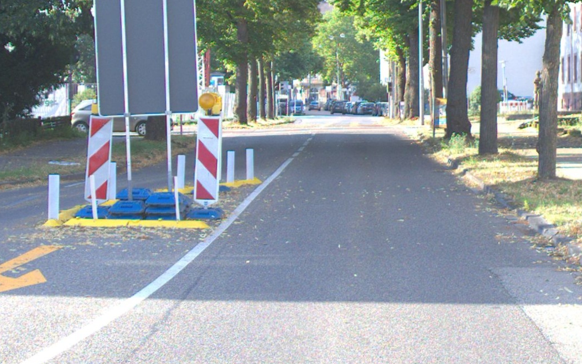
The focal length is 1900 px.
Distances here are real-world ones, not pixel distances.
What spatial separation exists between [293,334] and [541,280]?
4.36m

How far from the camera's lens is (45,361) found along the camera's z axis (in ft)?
36.8

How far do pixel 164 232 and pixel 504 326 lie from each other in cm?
847

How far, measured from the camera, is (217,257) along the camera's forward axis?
18065 millimetres

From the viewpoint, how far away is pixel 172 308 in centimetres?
1396

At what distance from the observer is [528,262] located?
58.3 feet

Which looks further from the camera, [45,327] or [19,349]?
[45,327]

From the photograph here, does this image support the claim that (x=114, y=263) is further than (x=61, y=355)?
Yes

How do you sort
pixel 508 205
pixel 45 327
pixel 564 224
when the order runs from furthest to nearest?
pixel 508 205, pixel 564 224, pixel 45 327

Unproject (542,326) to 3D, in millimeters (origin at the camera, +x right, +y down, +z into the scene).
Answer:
(1741, 989, 13087)

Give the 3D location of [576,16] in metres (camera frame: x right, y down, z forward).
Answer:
(4.48, -2.57, 29.59)

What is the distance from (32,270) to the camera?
16.8 m

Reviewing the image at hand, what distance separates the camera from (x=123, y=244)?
19.4 metres

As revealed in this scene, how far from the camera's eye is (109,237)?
2015 centimetres

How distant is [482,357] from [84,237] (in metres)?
9.24

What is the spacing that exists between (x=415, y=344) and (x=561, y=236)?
8648mm

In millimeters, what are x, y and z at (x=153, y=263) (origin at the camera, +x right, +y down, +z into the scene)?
(-1266, 746, 17528)

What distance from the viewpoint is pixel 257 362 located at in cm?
1124

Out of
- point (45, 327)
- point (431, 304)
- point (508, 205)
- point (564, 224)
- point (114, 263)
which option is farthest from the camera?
point (508, 205)

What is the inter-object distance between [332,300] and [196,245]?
5042mm

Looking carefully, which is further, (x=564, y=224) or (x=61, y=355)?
(x=564, y=224)

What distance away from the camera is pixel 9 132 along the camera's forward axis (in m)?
47.9

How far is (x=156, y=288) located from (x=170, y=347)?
11.1 feet
